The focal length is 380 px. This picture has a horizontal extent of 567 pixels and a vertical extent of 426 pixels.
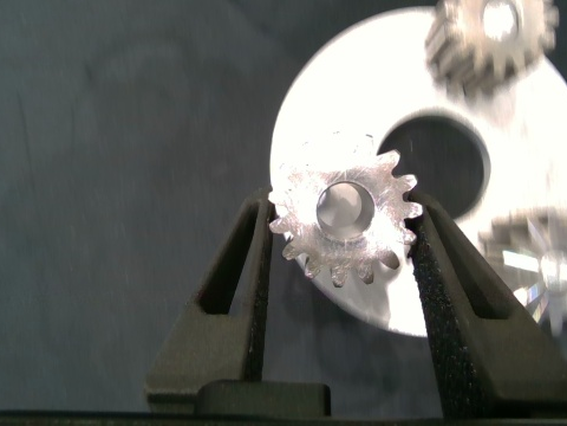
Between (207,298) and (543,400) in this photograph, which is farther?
(207,298)

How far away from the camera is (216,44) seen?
6.79 inches

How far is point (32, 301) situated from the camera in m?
0.175

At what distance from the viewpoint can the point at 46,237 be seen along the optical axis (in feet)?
0.574

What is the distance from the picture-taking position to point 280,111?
170 millimetres

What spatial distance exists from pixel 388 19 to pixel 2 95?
0.568 feet

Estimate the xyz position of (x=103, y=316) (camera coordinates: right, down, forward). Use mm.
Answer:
(-79, 45, 173)

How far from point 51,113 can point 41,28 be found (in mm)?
38

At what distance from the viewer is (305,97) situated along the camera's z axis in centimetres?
16.2

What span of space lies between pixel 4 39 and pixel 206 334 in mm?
182

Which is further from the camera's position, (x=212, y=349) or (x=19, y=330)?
(x=19, y=330)

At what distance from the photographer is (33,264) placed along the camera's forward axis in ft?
0.574

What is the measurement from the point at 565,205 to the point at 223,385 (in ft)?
0.543

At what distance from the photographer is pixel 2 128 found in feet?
0.580

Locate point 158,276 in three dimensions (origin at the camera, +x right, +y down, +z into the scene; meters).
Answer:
(-0.054, 0.028, 0.172)

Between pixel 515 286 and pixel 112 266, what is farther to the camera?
pixel 112 266

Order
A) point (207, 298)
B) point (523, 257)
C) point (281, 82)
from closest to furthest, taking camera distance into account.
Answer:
point (207, 298), point (523, 257), point (281, 82)

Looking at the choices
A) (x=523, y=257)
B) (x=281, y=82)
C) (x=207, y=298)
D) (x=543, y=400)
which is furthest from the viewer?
(x=281, y=82)

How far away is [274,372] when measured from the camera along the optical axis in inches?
6.65

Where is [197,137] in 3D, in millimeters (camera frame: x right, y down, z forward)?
(-38, -33, 172)

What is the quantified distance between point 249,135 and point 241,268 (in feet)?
0.292

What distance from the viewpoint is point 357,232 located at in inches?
4.08

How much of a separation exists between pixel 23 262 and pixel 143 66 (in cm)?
10.1
